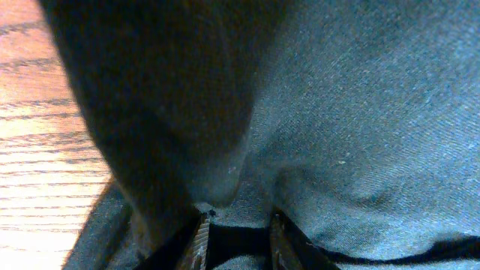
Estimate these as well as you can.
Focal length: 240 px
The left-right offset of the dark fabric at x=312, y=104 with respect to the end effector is 0.02 m right.
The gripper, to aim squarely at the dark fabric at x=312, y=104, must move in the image up.
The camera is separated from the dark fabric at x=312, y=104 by 0.07 m.
